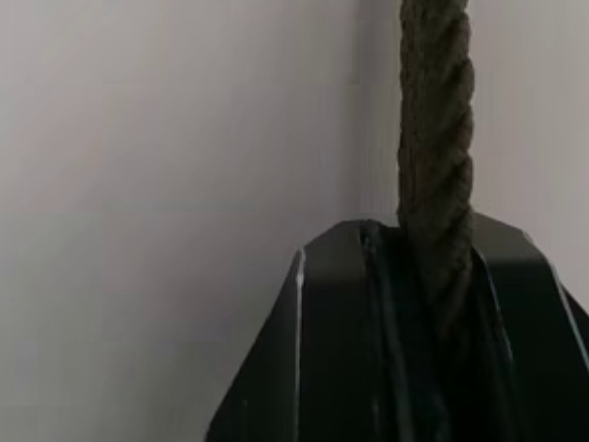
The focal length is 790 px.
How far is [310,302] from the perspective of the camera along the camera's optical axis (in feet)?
0.220

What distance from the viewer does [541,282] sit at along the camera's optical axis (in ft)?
0.218

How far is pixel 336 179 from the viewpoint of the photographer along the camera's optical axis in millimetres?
106

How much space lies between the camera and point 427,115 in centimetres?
7.5

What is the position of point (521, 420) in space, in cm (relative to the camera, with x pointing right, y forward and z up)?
(1.7, 5.8, -1.5)

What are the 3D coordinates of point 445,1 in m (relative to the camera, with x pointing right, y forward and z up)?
(0.015, 0.077, 0.022)

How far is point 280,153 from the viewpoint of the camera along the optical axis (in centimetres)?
10.7

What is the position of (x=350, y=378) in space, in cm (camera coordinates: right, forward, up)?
(0.4, 6.0, -1.2)

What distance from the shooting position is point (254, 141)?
107mm

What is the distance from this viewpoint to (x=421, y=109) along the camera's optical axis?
0.076 metres

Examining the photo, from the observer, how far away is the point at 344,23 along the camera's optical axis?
11.3cm

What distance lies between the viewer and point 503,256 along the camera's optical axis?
6.9cm
